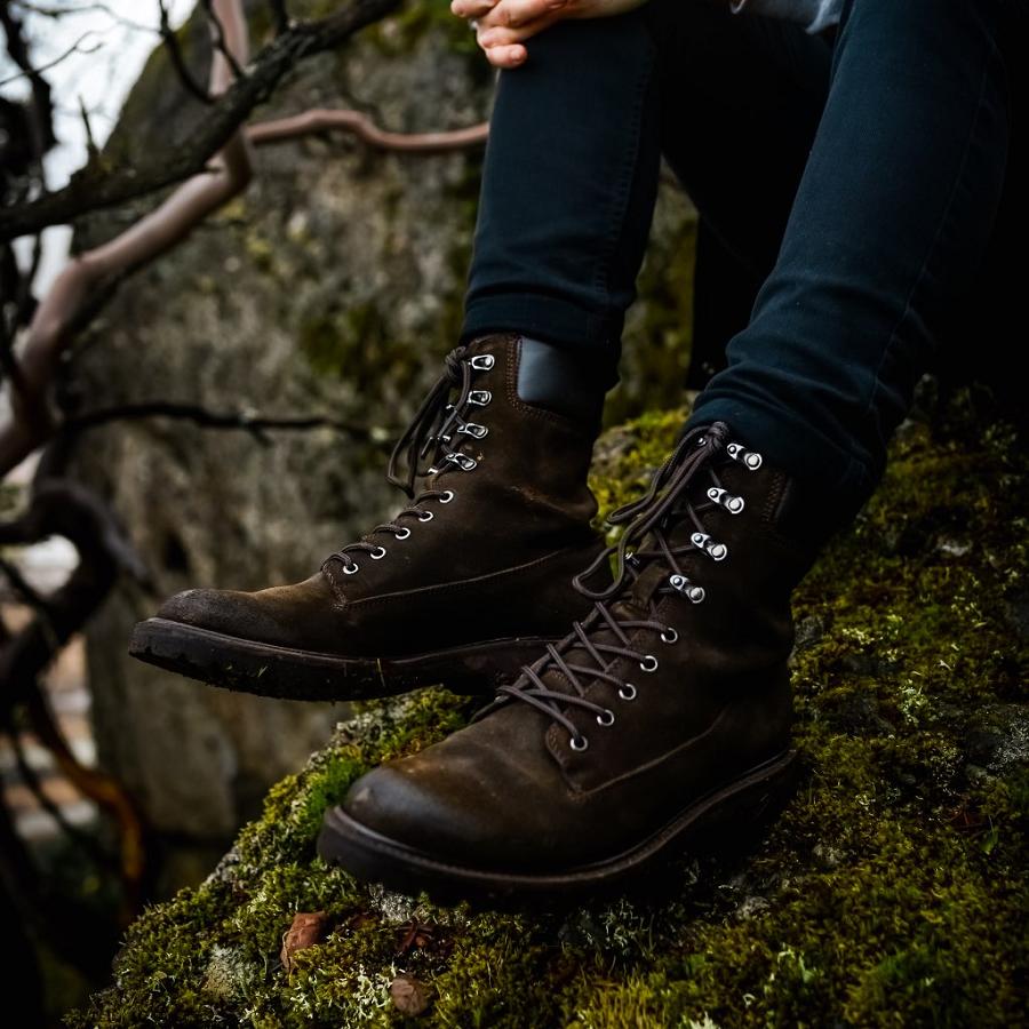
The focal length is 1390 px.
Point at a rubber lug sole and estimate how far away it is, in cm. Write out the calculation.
Location: (579, 882)
Edge pixels: (325, 858), (781, 810)
Apparent span = sqrt((781 - 325)**2 + (858 - 810)**2) = 459 px
Real span ~ 27.1 cm
Depth = focal length * real span / apparent span = 1390 * 27.1 / 459 = 82.1 cm
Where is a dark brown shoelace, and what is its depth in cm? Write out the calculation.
Location: (629, 567)
Edge pixels: (551, 716), (727, 430)
Apparent span = sqrt((727 - 551)**2 + (716 - 430)**2) = 336 px
Real span ~ 21.7 cm
Depth = focal length * real span / apparent span = 1390 * 21.7 / 336 = 89.8 cm
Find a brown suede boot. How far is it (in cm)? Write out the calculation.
Location: (613, 708)
Edge pixels: (431, 893), (802, 509)
Apparent span = sqrt((802 - 431)**2 + (893 - 509)**2) = 534 px
Real span ~ 33.5 cm
Depth = focal length * real span / apparent span = 1390 * 33.5 / 534 = 87.2 cm
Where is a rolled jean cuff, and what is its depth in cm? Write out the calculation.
Location: (796, 454)
Edge pixels: (700, 397), (867, 497)
Apparent span = sqrt((867 - 700)**2 + (497 - 397)**2) = 195 px
Real span ~ 12.3 cm
Depth = focal length * real span / apparent span = 1390 * 12.3 / 195 = 87.7 cm
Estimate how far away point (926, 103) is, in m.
0.893
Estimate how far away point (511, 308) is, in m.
1.030
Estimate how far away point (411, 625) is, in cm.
99.6
